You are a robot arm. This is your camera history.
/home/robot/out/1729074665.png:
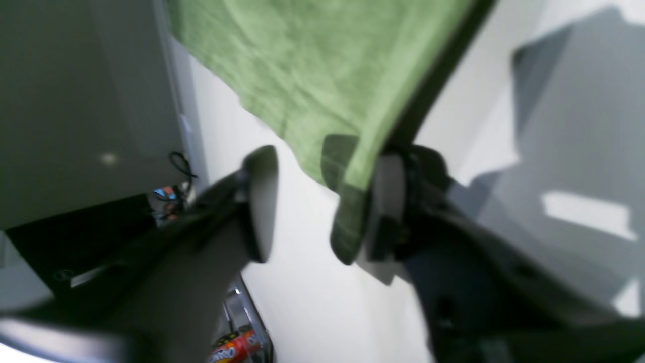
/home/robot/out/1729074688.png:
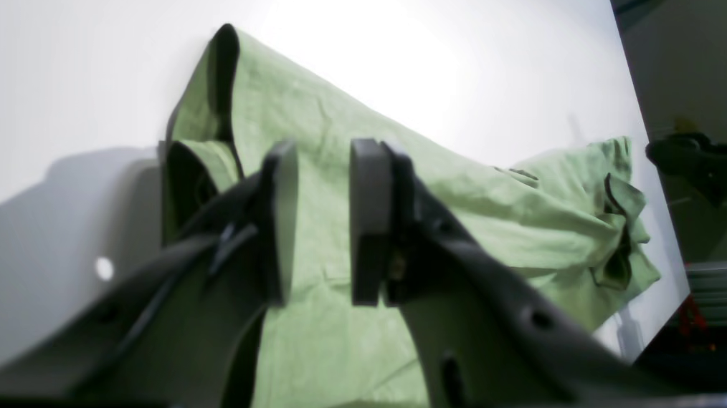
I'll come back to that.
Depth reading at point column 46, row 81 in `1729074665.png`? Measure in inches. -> From where the picture was taken, point column 46, row 81 in `1729074665.png` is about 18.7 in away.
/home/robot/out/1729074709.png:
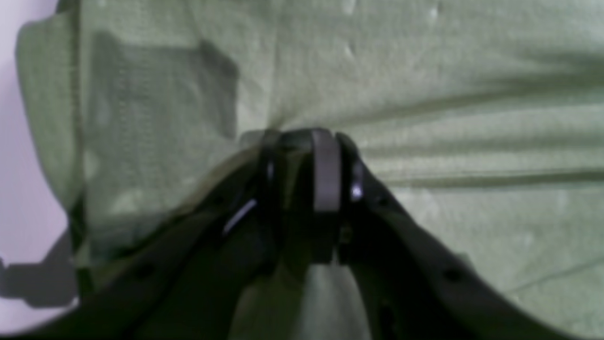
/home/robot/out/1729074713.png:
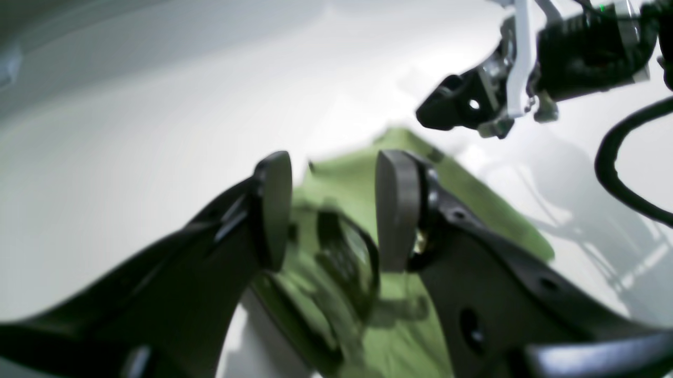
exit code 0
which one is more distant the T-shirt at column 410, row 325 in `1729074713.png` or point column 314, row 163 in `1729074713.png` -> Comparing how far the T-shirt at column 410, row 325 in `1729074713.png` and point column 314, row 163 in `1729074713.png` are from the camera, the farther is point column 314, row 163 in `1729074713.png`.
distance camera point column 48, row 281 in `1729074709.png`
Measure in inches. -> The z-distance from the camera to point column 48, row 281 in `1729074709.png` is 4.6 in.
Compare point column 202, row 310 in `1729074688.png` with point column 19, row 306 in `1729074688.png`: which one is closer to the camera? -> Comparing how far point column 202, row 310 in `1729074688.png` and point column 19, row 306 in `1729074688.png` are from the camera, the nearer is point column 202, row 310 in `1729074688.png`.
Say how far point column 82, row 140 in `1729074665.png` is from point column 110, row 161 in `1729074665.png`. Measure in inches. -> Going straight from point column 82, row 140 in `1729074665.png` to point column 110, row 161 in `1729074665.png` covers 3.0 in.
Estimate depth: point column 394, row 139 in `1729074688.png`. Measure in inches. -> Judging by eye, point column 394, row 139 in `1729074688.png` is 10.7 in from the camera.
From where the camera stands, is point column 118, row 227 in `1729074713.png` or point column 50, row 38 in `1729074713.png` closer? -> Looking at point column 118, row 227 in `1729074713.png` and point column 50, row 38 in `1729074713.png`, the camera sits closer to point column 118, row 227 in `1729074713.png`.
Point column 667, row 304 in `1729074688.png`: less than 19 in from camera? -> no
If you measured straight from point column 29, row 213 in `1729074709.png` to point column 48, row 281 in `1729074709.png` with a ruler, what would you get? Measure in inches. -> The vector from point column 29, row 213 in `1729074709.png` to point column 48, row 281 in `1729074709.png` has a length of 1.1 in.
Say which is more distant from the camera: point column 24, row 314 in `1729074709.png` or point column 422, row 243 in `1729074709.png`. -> Seen from the camera, of point column 24, row 314 in `1729074709.png` and point column 422, row 243 in `1729074709.png` the further one is point column 24, row 314 in `1729074709.png`.
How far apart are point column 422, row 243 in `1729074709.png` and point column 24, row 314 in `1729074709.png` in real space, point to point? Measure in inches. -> The 3D distance between point column 422, row 243 in `1729074709.png` and point column 24, row 314 in `1729074709.png` comes to 5.8 in.
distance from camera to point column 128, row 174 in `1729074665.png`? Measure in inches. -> Point column 128, row 174 in `1729074665.png` is at a depth of 26.8 in.
